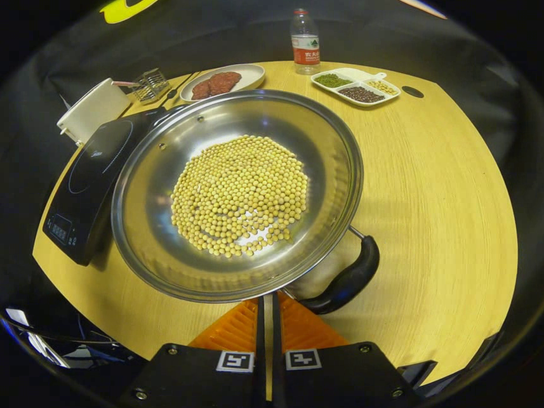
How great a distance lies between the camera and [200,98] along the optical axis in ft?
1.230

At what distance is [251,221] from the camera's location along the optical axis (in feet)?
0.659

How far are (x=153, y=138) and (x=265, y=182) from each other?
15.8cm

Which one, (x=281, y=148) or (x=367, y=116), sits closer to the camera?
(x=281, y=148)

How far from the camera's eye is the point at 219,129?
0.246 meters

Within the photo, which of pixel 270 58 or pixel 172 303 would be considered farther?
pixel 270 58

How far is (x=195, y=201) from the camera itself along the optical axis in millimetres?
219

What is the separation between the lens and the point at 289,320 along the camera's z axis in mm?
99

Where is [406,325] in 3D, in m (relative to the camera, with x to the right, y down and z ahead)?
(0.146, 0.143, 0.143)

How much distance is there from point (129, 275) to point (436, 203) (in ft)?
1.396

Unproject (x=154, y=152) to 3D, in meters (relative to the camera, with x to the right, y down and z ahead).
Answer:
(-0.147, -0.076, 0.220)

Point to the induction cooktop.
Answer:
[88, 179]

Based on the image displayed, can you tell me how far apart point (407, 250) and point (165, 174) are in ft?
1.002

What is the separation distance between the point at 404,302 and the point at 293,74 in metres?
0.545

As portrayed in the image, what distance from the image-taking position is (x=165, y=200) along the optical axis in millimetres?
220

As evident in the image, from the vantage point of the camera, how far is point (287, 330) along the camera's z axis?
8.8 centimetres

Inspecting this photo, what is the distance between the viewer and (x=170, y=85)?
47.1 cm

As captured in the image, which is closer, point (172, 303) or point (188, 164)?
point (172, 303)
